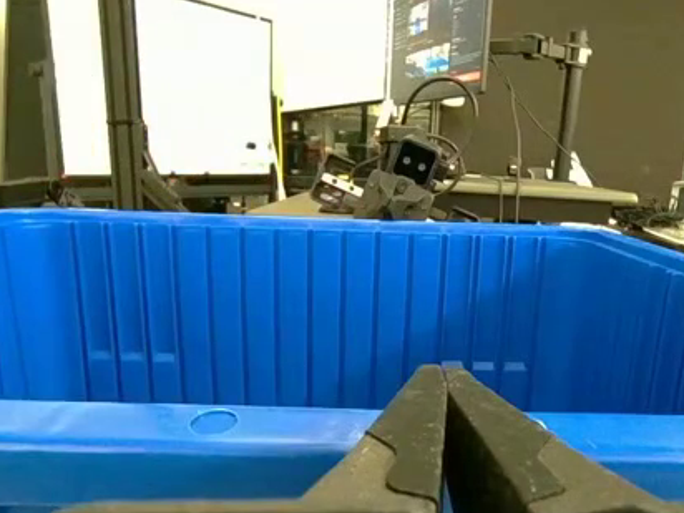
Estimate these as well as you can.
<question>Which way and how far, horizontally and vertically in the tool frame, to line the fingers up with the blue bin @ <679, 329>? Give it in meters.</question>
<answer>Right: 0.145 m and down: 0.063 m.</answer>
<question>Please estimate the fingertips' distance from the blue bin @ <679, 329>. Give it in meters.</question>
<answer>About 0.232 m.</answer>
